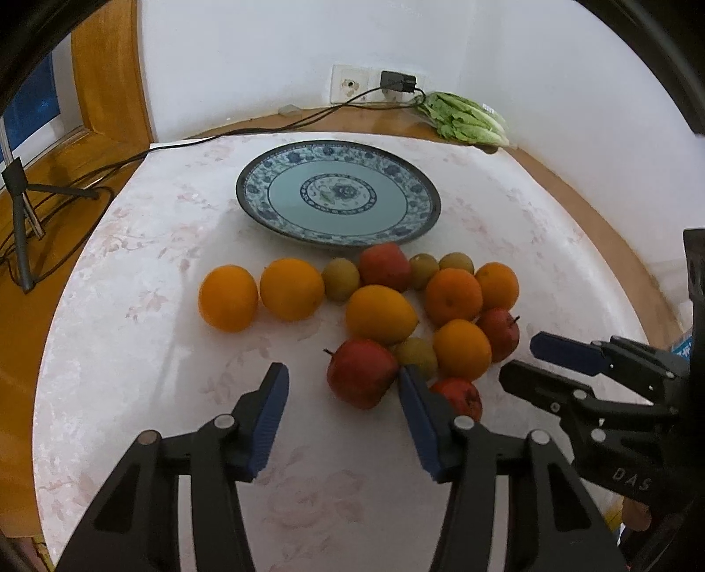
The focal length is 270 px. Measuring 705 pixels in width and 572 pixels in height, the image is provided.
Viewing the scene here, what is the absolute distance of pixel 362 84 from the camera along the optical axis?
0.418 metres

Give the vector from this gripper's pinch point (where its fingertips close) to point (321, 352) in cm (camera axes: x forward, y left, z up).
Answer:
(1.3, 1.0, 0.7)

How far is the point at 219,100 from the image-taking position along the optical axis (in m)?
0.310

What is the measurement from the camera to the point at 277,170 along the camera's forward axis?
23.4 centimetres

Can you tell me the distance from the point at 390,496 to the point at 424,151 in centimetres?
39.3

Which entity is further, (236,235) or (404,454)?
(236,235)

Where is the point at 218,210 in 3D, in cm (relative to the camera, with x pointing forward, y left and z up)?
(20.5, 10.4, 7.7)

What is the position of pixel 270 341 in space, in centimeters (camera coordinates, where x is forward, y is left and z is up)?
(14.4, 3.9, -2.3)

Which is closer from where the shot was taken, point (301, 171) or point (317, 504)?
point (317, 504)

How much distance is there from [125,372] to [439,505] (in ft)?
0.616

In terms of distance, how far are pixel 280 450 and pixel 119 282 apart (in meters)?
0.165

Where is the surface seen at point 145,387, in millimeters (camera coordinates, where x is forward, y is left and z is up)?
(116, 109, -49)

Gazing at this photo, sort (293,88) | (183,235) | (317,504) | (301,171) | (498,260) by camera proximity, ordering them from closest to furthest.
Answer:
(317,504), (183,235), (498,260), (301,171), (293,88)

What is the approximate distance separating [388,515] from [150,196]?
32.4 cm

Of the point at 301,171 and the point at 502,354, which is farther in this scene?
the point at 301,171

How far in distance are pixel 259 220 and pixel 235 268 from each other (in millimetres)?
51

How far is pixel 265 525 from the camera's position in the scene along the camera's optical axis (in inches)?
3.45

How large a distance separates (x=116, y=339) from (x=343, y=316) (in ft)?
0.488

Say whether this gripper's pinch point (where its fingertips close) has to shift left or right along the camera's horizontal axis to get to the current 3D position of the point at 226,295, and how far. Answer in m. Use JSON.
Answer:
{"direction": "left", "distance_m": 0.057}

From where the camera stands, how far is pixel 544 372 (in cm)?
10.1

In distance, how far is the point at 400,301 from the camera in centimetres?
13.7

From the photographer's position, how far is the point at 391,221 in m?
0.208

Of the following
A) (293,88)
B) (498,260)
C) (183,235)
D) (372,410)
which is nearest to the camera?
(372,410)

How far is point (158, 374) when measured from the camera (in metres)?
0.122

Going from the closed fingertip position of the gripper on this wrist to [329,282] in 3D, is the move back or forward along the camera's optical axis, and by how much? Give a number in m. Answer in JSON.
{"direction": "forward", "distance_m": 0.022}

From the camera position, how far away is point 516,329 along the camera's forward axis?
0.134 m

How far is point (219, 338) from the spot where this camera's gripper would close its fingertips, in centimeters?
7.0
